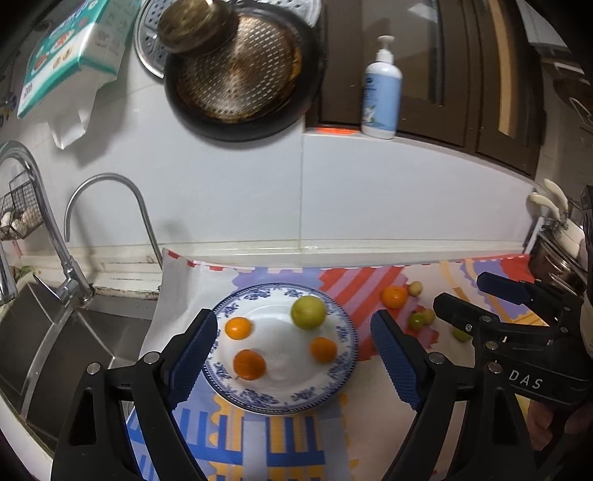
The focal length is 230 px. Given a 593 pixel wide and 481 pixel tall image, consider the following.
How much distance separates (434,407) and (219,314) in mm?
323

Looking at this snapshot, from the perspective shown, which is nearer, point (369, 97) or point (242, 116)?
point (242, 116)

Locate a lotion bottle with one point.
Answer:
[382, 88]

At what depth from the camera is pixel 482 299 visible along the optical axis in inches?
13.78

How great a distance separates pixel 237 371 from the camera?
234 mm

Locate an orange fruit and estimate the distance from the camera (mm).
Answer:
(395,297), 338 mm

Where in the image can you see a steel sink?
[45, 333]

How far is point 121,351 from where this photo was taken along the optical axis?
0.277 meters

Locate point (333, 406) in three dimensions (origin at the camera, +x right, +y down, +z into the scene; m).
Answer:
(0.047, 0.184, 0.223)

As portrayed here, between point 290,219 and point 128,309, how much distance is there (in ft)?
1.183

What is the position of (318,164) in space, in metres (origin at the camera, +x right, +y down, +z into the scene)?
(0.038, -0.135, 0.335)

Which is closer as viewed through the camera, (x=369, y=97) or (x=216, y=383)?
(x=216, y=383)

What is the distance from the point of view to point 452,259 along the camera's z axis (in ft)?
1.435

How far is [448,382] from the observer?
55 mm

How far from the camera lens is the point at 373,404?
0.719 ft

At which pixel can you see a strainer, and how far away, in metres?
(241,70), 0.211 metres

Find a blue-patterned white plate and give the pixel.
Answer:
(345,329)

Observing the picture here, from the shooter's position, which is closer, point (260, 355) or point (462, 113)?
point (260, 355)

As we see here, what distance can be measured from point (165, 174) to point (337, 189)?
29.2cm

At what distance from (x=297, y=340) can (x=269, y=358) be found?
0.048 m

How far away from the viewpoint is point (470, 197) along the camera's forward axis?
366mm

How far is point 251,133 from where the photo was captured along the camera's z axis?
0.284m
